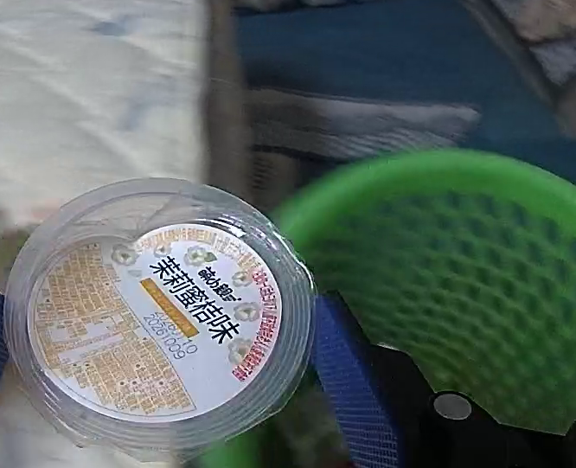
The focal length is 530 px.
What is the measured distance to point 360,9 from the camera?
1076mm

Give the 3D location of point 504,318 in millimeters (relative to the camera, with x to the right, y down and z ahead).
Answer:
(163, 65, 371)

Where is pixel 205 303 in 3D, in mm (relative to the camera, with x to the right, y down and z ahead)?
(-18, 16, 118)

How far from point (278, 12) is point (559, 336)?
0.92 metres

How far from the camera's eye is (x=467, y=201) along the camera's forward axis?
0.32 m

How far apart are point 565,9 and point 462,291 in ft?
2.02

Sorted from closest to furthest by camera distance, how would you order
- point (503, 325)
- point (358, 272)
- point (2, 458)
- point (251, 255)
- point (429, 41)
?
point (251, 255) → point (2, 458) → point (358, 272) → point (503, 325) → point (429, 41)

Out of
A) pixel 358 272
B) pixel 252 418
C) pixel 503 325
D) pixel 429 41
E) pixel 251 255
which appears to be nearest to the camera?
pixel 252 418

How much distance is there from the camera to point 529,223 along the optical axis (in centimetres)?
31.6

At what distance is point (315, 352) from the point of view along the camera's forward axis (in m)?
0.12

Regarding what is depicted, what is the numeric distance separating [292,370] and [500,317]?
306mm

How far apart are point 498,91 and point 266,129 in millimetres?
441

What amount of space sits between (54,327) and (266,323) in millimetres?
47

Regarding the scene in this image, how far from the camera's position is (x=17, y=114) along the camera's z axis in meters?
0.33

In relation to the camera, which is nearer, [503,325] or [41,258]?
[41,258]

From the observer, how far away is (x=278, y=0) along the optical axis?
3.415 feet

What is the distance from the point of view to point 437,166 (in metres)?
0.30

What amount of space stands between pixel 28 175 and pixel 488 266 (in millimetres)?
306

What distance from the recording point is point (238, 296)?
4.72 inches

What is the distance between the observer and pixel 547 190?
298 mm

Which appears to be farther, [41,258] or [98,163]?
[98,163]

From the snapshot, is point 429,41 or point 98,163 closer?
point 98,163

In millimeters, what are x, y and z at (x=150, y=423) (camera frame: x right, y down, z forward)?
(-26, 39, 100)
